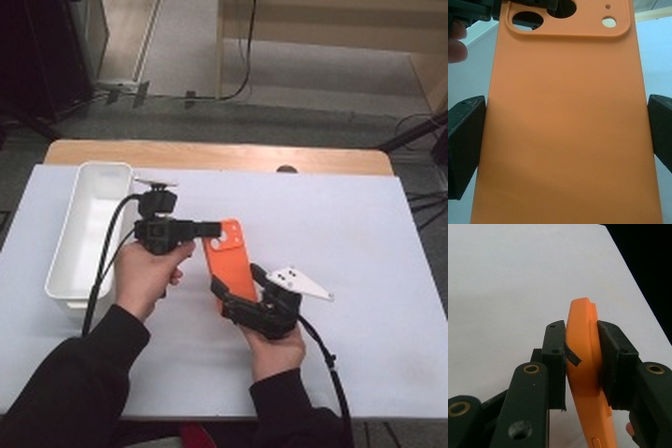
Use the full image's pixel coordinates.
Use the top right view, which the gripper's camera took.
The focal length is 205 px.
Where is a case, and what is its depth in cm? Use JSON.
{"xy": [566, 129], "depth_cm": 8.0}
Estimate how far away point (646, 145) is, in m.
0.08
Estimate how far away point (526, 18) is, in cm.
10.9
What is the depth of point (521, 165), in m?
0.07
